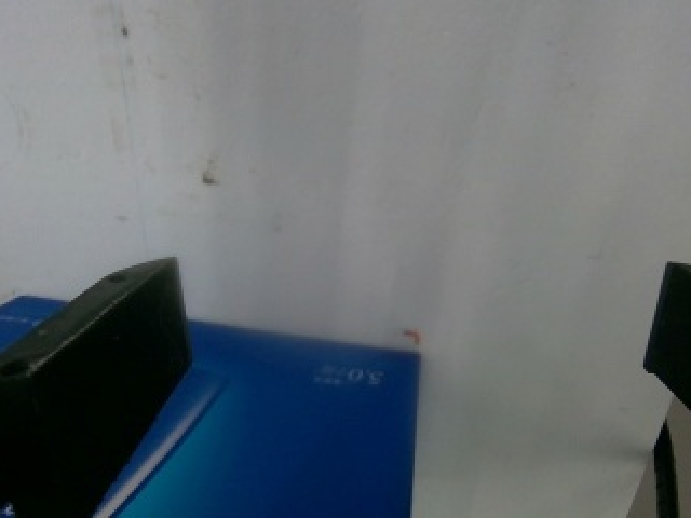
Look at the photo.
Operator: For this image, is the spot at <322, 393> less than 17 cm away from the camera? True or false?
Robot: False
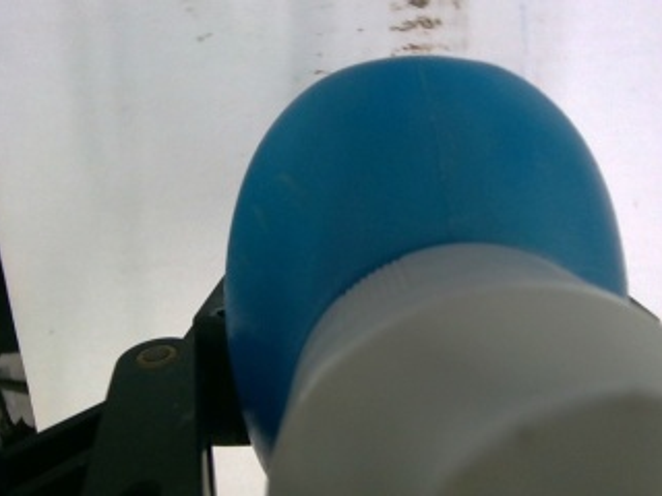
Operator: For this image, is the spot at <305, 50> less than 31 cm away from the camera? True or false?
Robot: True
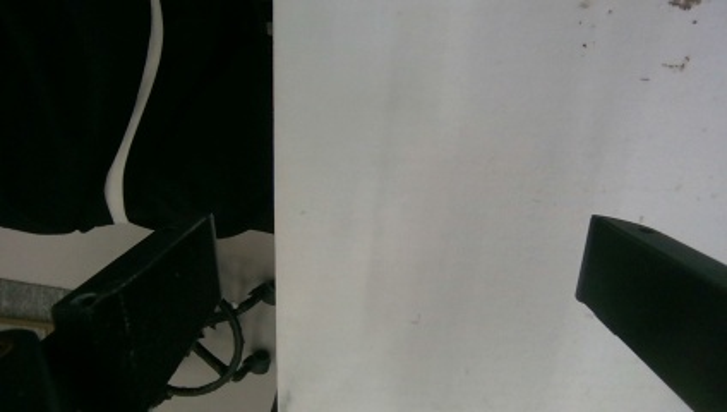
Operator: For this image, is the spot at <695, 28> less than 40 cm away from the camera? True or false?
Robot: True
